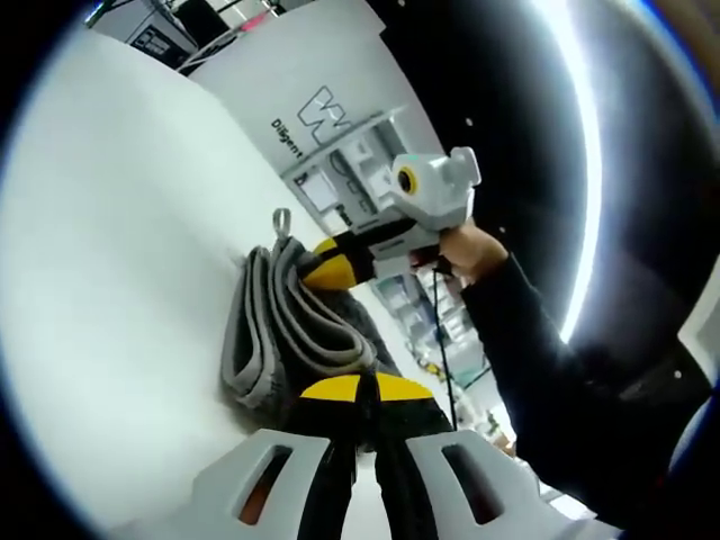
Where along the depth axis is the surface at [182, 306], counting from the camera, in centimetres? 12.2cm
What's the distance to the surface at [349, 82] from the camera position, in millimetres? 2117mm
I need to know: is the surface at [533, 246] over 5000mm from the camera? no
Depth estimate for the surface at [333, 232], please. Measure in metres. 2.674m
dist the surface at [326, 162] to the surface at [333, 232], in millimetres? 833mm
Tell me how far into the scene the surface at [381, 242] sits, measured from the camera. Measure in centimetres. 25.7cm
